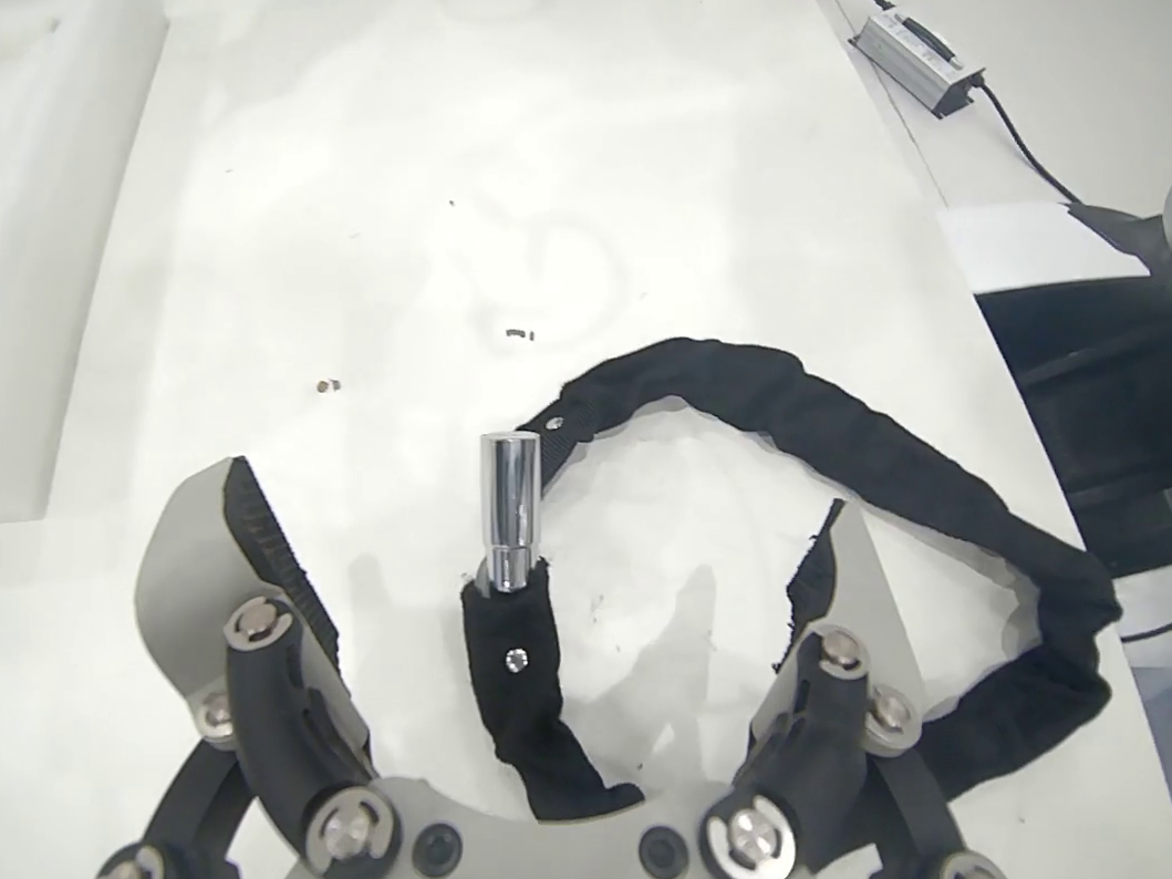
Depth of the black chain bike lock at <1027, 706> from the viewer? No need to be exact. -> About 16 centimeters.
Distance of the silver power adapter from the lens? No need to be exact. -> Approximately 107 centimeters.
